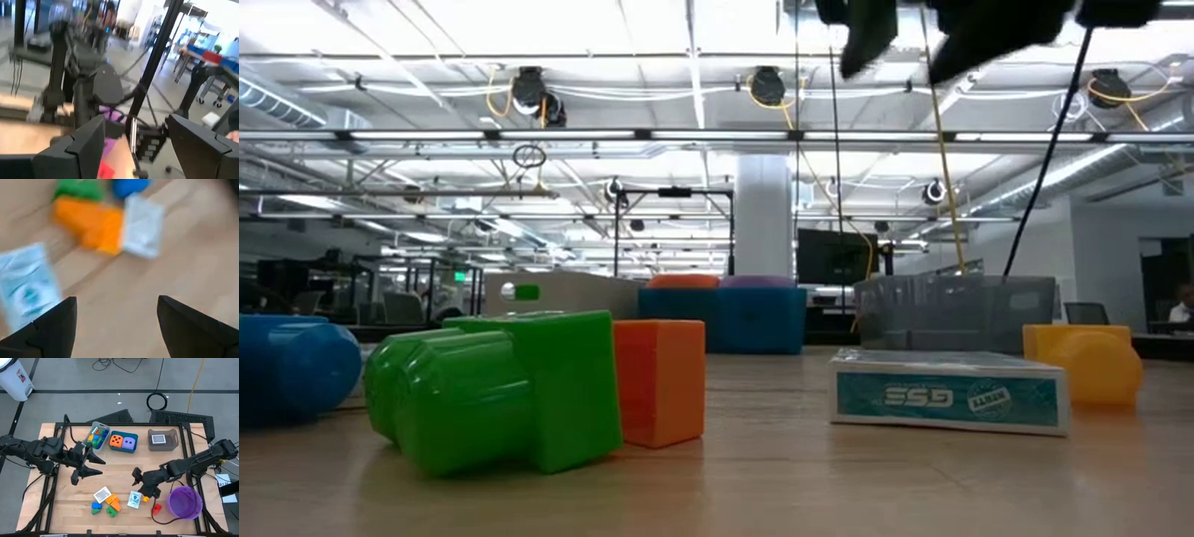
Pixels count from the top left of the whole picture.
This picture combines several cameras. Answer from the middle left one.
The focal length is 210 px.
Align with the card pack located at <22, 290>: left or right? Left
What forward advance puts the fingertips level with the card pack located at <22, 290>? 109 millimeters
